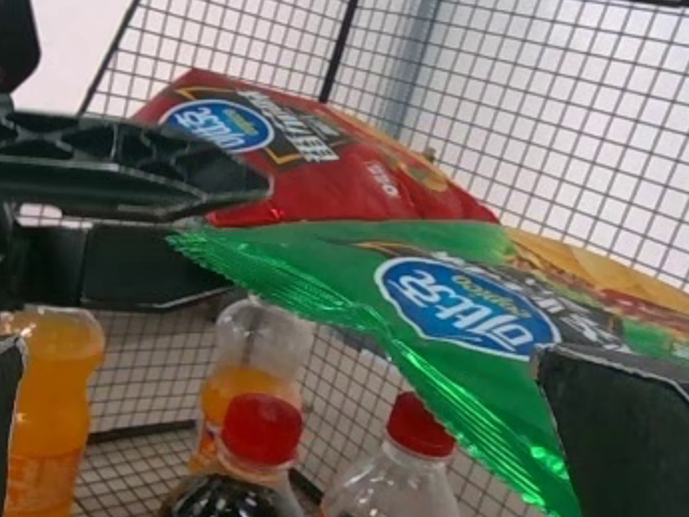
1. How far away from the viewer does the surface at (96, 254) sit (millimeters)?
224
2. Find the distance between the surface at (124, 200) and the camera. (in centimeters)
17.0
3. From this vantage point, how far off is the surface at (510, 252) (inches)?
11.9
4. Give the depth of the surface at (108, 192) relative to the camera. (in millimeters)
168
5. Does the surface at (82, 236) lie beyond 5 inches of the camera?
Yep
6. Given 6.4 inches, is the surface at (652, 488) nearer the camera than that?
Yep
